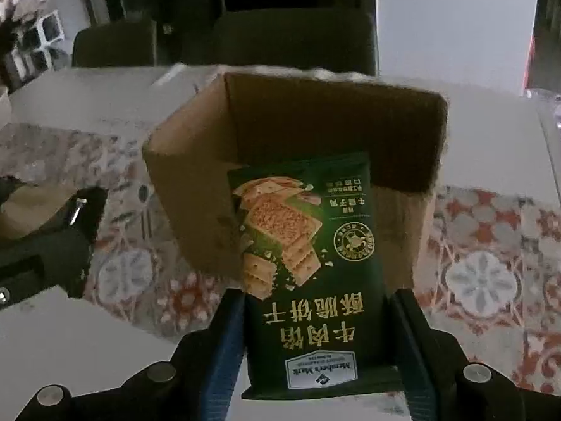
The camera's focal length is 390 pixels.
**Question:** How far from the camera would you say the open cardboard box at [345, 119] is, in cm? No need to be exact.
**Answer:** ~38 cm.

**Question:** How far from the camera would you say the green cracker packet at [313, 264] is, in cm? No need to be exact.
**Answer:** ~12 cm.

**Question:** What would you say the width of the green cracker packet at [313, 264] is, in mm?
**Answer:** ~44 mm.

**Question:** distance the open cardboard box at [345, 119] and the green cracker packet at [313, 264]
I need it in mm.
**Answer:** ~279 mm.

